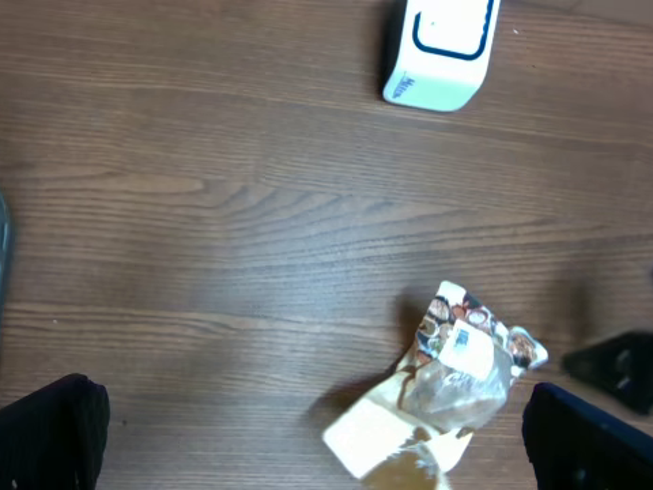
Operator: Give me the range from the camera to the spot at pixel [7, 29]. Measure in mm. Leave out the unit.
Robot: 396
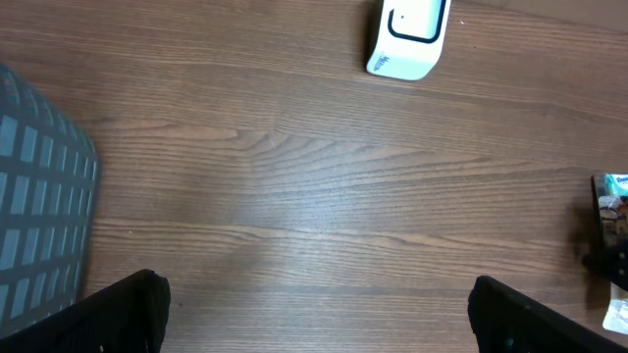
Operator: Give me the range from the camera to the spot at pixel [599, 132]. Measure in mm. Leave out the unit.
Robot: 526
